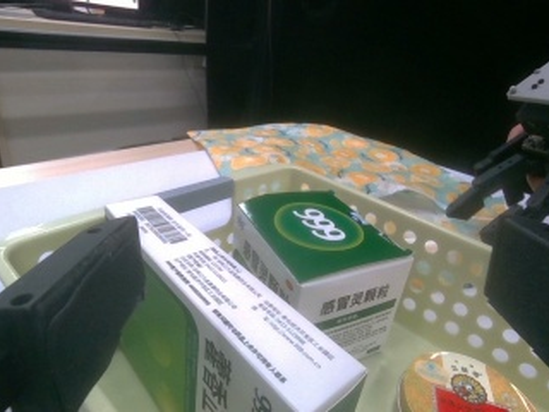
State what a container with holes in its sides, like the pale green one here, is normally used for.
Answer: It is normally used for holding and carrying small items.
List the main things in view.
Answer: Medicine boxes, plastic basket, round tin, patterned cloth, gripper fingers
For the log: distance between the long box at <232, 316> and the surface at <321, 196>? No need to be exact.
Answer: Looks like 145mm.
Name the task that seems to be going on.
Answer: Picking or placing items in a basket
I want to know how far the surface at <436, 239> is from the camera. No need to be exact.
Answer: 237mm from the camera.
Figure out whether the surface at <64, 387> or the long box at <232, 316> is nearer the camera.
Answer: That would be the surface at <64, 387>.
